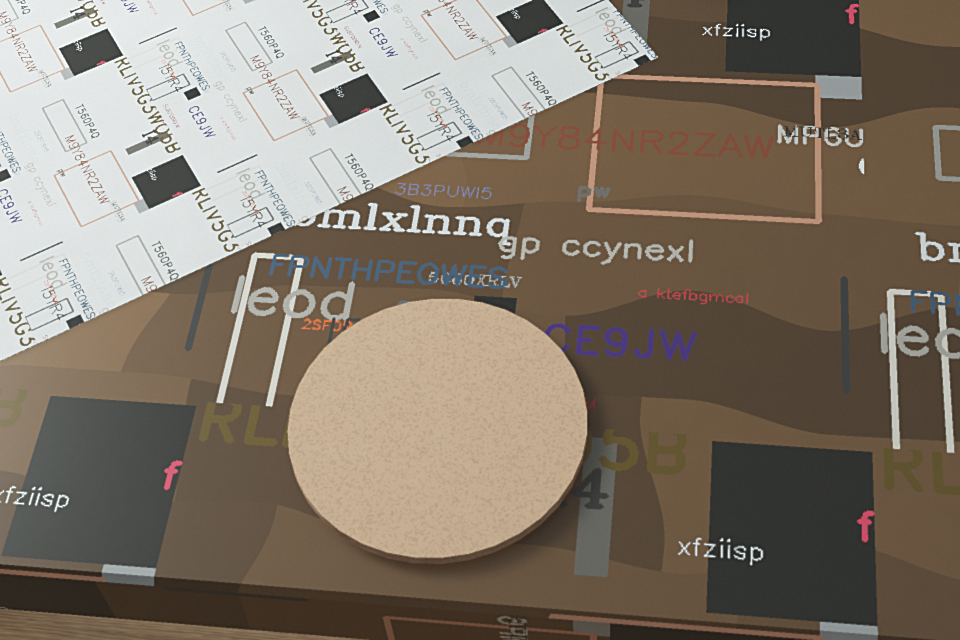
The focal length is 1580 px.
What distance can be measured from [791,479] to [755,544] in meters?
0.02

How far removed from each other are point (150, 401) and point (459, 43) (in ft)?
0.56

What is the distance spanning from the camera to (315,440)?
46.4 cm

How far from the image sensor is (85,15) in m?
0.57

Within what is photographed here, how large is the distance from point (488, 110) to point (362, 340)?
10.3 cm

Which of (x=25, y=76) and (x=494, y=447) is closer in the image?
(x=494, y=447)

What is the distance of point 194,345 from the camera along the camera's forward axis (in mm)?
490

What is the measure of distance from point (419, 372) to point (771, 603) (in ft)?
0.41

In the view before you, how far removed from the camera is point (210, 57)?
1.836 feet

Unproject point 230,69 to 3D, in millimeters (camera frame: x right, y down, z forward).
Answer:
(-88, -88, 556)

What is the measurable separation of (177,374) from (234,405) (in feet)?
0.07

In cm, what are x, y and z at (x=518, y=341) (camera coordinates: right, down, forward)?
(1.2, 0.7, 47.9)

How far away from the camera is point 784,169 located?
516 millimetres

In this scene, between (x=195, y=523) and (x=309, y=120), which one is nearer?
(x=195, y=523)

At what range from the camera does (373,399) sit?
471 mm

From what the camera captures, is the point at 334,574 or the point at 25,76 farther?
the point at 25,76

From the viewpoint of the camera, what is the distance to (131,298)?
502 mm

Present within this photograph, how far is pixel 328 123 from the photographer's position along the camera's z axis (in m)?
0.54

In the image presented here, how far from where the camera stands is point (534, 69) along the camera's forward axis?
0.55 metres

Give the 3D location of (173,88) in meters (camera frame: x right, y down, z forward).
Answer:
(-0.107, -0.081, 0.552)

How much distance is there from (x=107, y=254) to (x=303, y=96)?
89mm
